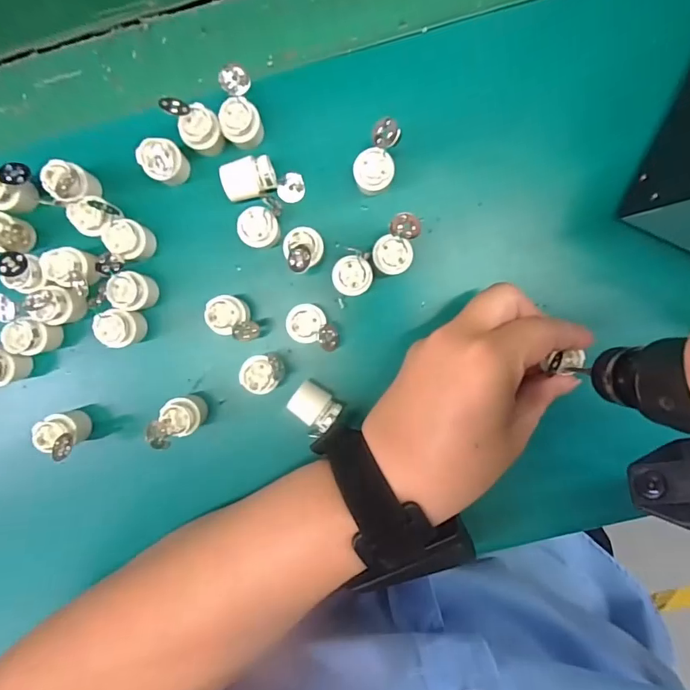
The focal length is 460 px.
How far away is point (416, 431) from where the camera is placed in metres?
0.210

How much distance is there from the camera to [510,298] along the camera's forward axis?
232 millimetres

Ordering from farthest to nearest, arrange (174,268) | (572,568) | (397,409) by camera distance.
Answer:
(572,568) → (174,268) → (397,409)

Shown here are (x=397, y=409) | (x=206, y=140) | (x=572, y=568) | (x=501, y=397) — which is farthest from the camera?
(x=572, y=568)

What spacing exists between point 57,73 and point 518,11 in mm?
267

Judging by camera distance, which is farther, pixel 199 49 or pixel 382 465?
pixel 199 49

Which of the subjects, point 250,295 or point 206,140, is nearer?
point 206,140

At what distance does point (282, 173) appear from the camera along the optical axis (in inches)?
10.49

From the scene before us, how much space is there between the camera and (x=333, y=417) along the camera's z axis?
25.7 centimetres

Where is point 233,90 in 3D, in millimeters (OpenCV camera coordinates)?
(-57, -130, 235)

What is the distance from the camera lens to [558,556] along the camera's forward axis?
1.309 feet

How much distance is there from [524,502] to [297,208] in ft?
0.699

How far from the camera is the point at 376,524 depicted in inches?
8.05

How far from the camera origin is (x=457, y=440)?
0.662ft

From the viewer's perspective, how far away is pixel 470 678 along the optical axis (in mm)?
182

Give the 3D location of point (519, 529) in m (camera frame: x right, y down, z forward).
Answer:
(0.101, 0.106, 0.265)

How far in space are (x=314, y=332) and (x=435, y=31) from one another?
184mm

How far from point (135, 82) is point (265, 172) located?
0.325 feet

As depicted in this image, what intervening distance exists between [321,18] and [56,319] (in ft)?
0.738

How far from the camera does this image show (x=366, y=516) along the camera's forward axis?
0.205 meters

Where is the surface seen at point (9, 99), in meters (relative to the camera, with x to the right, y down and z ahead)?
(-0.196, -0.144, 0.268)

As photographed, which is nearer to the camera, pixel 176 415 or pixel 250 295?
pixel 176 415

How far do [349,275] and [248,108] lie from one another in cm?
10.3
